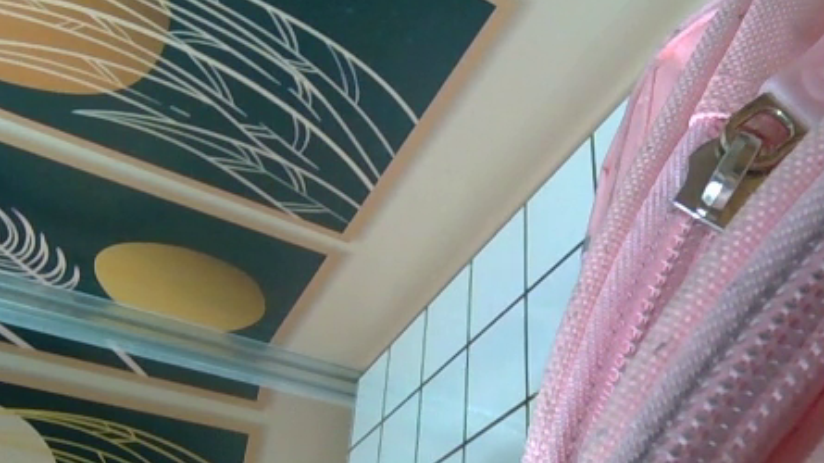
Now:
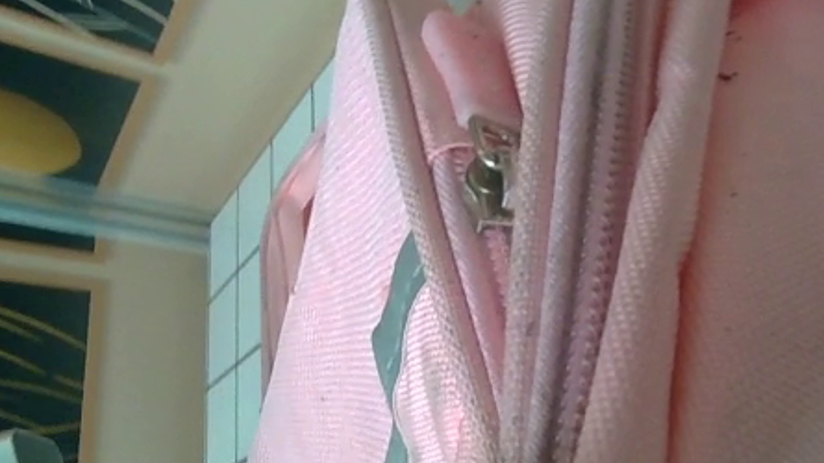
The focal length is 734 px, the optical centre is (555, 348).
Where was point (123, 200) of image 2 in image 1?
[288, 356]
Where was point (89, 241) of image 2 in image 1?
[254, 390]
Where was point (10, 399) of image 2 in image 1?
out of view
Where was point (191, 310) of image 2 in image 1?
[331, 457]
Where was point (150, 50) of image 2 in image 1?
[341, 230]
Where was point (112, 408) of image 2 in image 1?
out of view
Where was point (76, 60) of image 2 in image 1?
[281, 236]
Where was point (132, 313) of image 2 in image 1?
[280, 457]
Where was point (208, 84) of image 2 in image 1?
[381, 258]
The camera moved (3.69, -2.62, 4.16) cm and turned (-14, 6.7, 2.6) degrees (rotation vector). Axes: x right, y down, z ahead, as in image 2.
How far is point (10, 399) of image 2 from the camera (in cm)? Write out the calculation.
Same point in image 1: out of view, so can't triangulate
Depth by eye ≈ 72.8 cm
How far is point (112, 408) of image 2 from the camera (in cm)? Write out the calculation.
Same point in image 1: out of view, so can't triangulate
Depth by eye ≈ 77.8 cm
